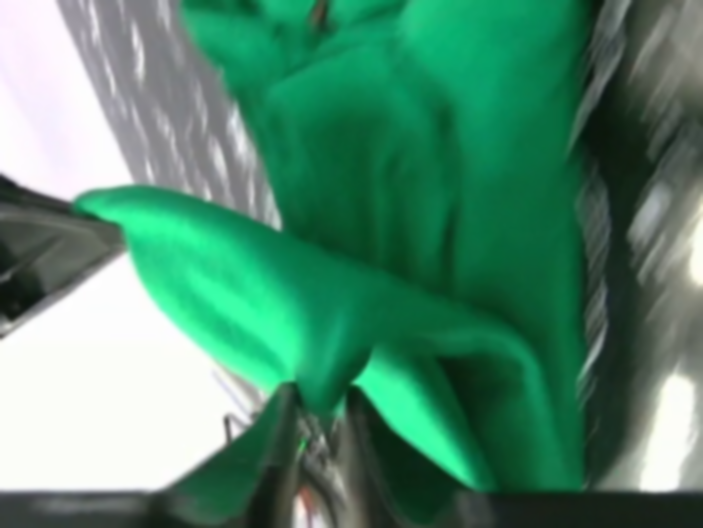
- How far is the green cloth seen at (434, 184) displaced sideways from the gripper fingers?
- Right 3.9 centimeters.
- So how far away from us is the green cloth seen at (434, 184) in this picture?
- About 18.9 centimeters.
